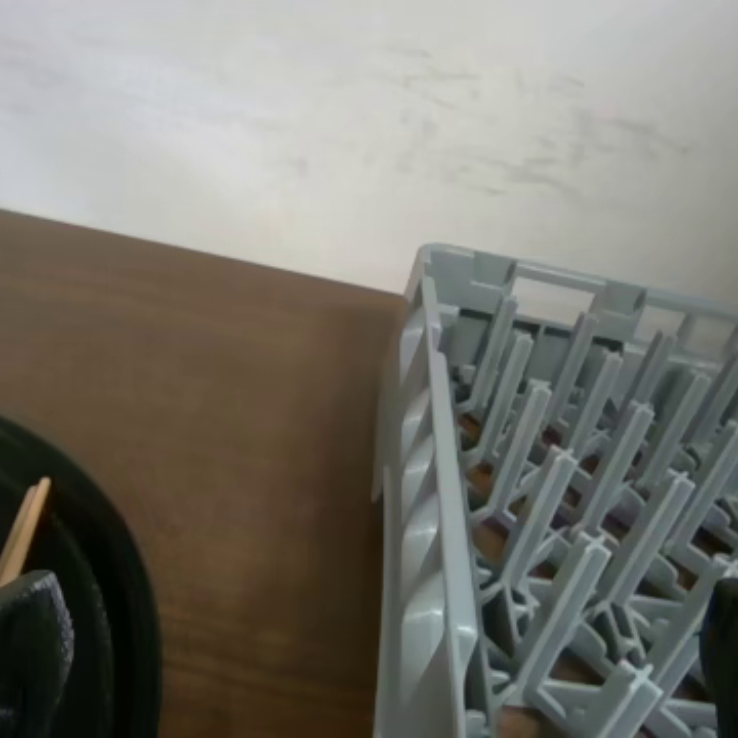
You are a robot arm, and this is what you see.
how far in front of the tool tip is the chopstick @ (29, 511), along the approach

About 16.7 cm.

Is the chopstick @ (29, 511) on the gripper's right or left side?

Should be left.

